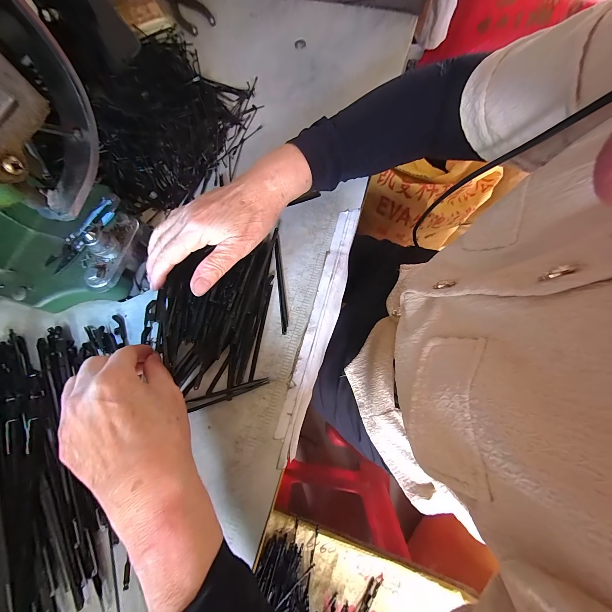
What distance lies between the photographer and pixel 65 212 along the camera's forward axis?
0.677 feet

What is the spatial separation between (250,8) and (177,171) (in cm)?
32.0

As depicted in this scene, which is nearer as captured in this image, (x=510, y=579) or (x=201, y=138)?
(x=510, y=579)

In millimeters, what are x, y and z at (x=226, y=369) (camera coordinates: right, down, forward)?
(-77, 61, 255)

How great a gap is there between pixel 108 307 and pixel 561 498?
0.36m

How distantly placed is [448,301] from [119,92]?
1.413ft

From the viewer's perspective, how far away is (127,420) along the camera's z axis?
16.7 centimetres

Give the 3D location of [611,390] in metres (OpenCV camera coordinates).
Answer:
(0.135, 0.037, 0.116)

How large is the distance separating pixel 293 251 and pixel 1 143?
0.701 ft

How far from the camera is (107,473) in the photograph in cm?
16.0

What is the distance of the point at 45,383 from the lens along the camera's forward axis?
0.26 metres

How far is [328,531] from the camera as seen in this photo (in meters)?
0.41

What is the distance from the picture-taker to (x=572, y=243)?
0.514ft

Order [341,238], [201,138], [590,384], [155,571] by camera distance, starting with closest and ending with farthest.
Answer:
1. [590,384]
2. [155,571]
3. [341,238]
4. [201,138]

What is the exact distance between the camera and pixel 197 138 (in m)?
0.33

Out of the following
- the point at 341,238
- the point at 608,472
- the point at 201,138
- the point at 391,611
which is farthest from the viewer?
the point at 391,611

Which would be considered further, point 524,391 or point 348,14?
point 348,14

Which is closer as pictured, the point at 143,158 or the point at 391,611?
the point at 143,158

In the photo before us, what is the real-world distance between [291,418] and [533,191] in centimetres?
25.9

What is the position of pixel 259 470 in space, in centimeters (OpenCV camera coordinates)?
(-4.1, 14.4, 23.0)

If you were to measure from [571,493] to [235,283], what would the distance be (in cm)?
25.0

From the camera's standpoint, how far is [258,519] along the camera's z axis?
22.0 centimetres

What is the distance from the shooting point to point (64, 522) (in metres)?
0.21
